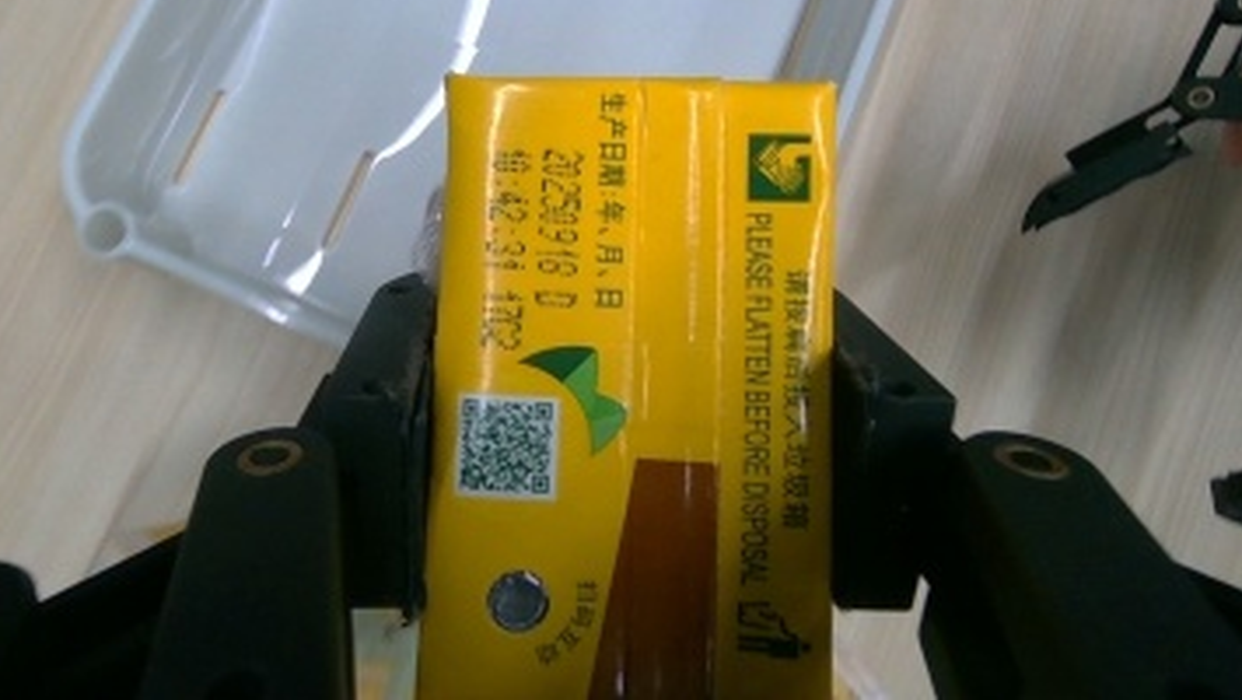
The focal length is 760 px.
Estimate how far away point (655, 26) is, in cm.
26.3
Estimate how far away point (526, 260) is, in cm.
7.9
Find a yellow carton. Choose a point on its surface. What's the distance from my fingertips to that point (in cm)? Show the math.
Where the fingertips would meet: pixel (600, 330), depth: about 11.4 cm
Yellow carton: pixel (631, 533), depth: about 7.8 cm
Forward = object depth - fingertip depth = 7.8 - 11.4 = -3.6 cm
Right of the fingertips: about 0.0 cm
Down from the fingertips: about 1.8 cm
Straight-line distance = sqrt(forward^2 + right^2 + down^2) = sqrt((-3.6)^2 + 0.0^2 + 1.8^2) = 4.0 cm
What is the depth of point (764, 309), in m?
0.079
